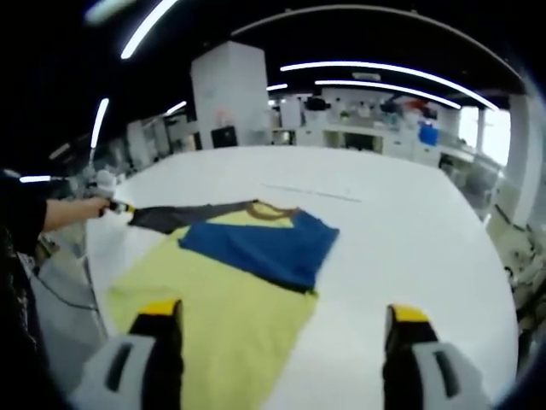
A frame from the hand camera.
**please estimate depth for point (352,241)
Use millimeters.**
That's 315 millimeters.

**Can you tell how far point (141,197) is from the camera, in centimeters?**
About 66 centimeters.

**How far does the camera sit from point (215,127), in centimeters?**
About 265 centimeters.

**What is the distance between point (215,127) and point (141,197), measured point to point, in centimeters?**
It's about 255 centimeters.

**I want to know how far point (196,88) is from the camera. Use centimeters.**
231 centimeters or so.

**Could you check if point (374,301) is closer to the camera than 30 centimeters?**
Yes.

